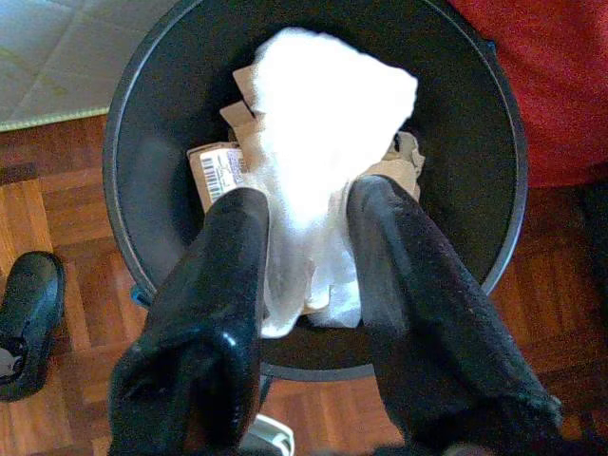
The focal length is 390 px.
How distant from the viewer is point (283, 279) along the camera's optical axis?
10.7 centimetres

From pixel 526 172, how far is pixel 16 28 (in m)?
0.423

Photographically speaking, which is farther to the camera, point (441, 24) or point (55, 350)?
point (55, 350)

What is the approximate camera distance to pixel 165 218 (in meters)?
0.327

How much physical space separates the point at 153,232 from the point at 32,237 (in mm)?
396

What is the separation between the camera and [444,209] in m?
0.343

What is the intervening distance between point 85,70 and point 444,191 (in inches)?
15.40

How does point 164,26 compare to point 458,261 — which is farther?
point 164,26

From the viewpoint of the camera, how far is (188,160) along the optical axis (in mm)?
357

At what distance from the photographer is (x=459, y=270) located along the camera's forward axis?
6.3cm

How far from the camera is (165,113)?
0.298m

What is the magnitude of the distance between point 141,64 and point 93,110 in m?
0.360

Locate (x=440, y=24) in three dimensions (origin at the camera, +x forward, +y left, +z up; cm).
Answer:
(26.6, -9.9, 14.1)

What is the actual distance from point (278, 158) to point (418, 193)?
29.6cm

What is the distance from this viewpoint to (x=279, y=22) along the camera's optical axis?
30.0 centimetres

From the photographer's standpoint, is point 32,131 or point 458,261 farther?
point 32,131

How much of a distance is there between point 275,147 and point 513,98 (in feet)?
0.796

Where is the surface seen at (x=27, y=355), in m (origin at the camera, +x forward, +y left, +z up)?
(0.530, 0.379, -0.184)

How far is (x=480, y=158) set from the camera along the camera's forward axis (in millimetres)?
300

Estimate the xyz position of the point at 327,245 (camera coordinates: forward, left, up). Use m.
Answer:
(0.106, -0.008, -0.006)

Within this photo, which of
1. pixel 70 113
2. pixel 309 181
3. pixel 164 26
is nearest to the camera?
pixel 309 181

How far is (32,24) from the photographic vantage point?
1.045 feet

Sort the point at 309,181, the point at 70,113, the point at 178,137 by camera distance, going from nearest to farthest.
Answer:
the point at 309,181 → the point at 178,137 → the point at 70,113
